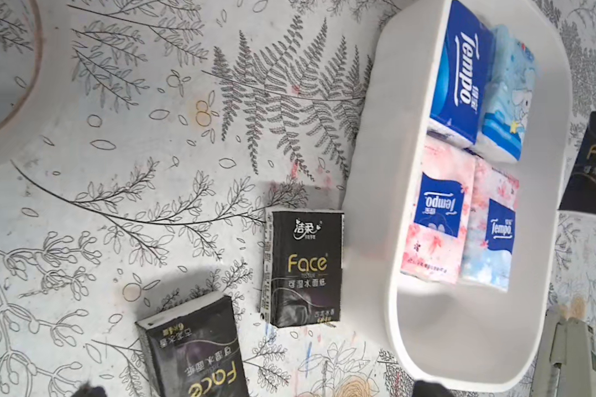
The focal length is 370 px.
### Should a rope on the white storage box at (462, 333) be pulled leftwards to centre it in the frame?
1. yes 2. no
1

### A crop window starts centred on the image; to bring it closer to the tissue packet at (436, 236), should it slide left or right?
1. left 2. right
2

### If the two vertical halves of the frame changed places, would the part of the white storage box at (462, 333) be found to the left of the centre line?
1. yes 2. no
1

